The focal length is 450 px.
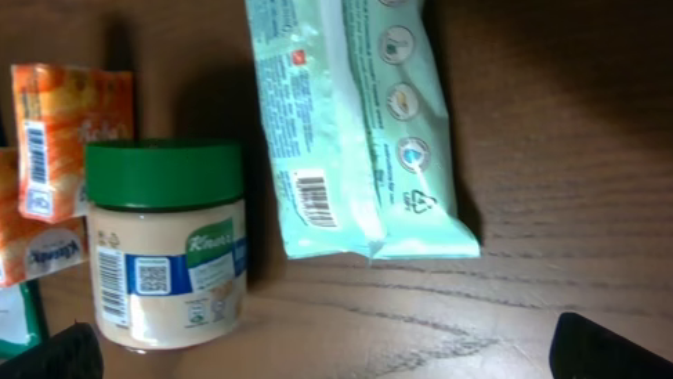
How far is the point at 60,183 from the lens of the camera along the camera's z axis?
20.6cm

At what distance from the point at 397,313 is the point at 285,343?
0.06 m

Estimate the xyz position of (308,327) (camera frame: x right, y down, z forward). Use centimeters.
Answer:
(-1.4, 6.7, 21.7)

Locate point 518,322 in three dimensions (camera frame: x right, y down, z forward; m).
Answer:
(0.071, 0.052, 0.177)

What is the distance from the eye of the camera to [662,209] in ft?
0.50

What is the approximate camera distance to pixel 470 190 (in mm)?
177

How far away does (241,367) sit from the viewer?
240 millimetres

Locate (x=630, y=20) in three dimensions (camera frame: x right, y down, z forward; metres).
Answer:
(0.095, -0.055, 0.148)

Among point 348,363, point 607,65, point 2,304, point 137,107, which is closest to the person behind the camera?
point 607,65

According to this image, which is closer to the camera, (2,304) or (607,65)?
(607,65)

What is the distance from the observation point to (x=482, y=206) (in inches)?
6.91

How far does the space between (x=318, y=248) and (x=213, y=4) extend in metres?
0.13

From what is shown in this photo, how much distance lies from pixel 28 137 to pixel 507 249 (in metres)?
0.22

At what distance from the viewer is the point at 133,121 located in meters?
0.24

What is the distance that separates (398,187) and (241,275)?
0.269ft

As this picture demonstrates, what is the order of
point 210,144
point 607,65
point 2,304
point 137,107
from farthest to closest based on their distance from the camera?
point 2,304 → point 137,107 → point 210,144 → point 607,65

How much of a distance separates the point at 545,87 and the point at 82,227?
10.35 inches

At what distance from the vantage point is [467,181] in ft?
0.58

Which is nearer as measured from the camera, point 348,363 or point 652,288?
point 652,288

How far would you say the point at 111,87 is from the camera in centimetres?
22.4

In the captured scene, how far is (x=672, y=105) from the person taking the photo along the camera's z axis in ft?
0.48

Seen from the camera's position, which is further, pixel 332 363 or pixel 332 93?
pixel 332 363
